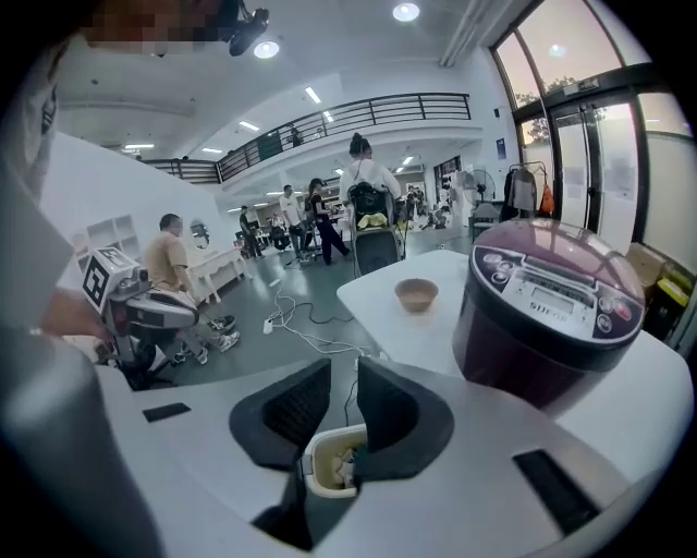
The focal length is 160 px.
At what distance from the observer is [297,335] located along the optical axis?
59.43 inches

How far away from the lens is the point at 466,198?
3.641m

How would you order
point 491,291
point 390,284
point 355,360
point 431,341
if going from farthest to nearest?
point 355,360, point 390,284, point 431,341, point 491,291

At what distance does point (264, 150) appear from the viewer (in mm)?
3890

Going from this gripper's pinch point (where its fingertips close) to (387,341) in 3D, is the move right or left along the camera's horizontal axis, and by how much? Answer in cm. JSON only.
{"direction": "right", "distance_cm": 10.0}

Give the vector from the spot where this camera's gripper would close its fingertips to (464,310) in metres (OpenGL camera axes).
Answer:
(0.163, 0.010, -0.080)

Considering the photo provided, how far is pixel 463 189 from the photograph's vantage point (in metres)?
3.706

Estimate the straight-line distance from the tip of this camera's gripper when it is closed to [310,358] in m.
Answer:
1.302

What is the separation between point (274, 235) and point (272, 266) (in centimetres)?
212.7

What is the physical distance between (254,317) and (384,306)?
1997 millimetres

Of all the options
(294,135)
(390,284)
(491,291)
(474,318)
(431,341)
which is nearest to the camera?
(491,291)

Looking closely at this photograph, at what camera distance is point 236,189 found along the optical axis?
4442 millimetres

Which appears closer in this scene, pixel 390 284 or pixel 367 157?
pixel 390 284

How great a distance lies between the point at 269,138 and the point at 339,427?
20.177 ft

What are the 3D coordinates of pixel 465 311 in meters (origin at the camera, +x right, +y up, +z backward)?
(0.155, -0.043, -0.183)

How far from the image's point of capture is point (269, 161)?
3.854 m

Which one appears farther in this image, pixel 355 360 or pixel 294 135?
pixel 294 135

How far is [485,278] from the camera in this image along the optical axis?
0.454 ft

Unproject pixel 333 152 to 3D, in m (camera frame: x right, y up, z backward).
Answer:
(-0.303, 3.197, -3.595)

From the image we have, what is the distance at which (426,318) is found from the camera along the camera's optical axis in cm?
38.3

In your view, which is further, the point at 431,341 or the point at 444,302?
the point at 444,302

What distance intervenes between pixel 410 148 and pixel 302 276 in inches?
185.25

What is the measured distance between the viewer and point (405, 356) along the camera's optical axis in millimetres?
305

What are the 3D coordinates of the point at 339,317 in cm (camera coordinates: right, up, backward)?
(-6.6, -40.8, -164.3)

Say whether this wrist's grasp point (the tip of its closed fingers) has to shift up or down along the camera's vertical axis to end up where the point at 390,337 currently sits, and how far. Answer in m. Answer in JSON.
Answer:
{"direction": "down", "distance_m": 0.085}

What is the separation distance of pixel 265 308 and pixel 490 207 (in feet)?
13.301

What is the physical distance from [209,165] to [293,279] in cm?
540.5
